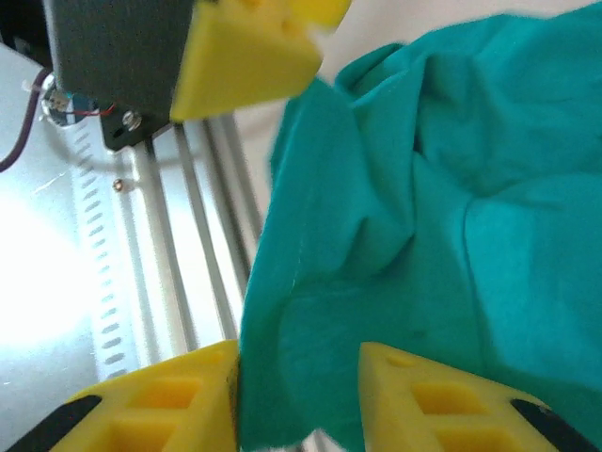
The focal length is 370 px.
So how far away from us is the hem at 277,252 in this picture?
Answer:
Approximately 9.5 cm
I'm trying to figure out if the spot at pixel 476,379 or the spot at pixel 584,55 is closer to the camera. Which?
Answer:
The spot at pixel 476,379
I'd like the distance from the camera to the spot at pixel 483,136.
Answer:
Approximately 14.4 cm
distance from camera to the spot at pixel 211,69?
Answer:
Approximately 8.1 cm
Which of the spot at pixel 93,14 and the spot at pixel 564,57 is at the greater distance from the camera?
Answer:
The spot at pixel 564,57
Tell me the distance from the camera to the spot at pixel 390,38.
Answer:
Approximately 20.9 cm
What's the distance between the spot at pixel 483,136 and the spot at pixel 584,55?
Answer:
Approximately 5.3 cm
